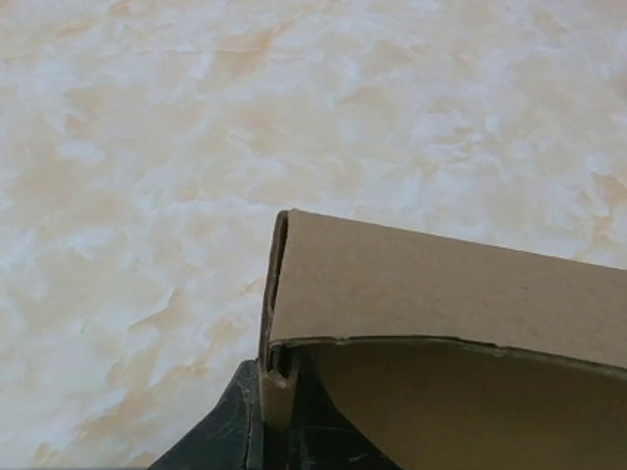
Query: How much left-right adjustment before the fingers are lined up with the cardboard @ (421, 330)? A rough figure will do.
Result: right: 2 centimetres
